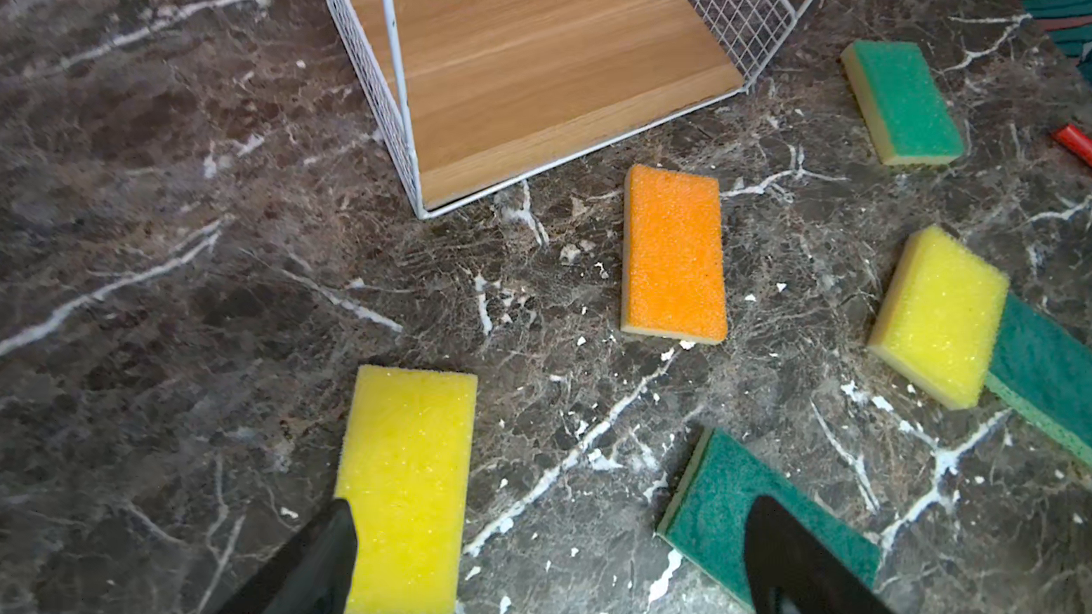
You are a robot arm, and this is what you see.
**Question:** Determine the physical width of the orange sponge at (674, 247). A rough figure will do.
**Answer:** Around 3 inches

**Question:** How long is the orange sponge at (674, 247) in reality? A rough figure will do.
**Answer:** Around 5 inches

**Question:** quick check: the orange sponge at (674, 247) or the dark green sponge at (725, 478) closer to cam?
**Answer:** The dark green sponge

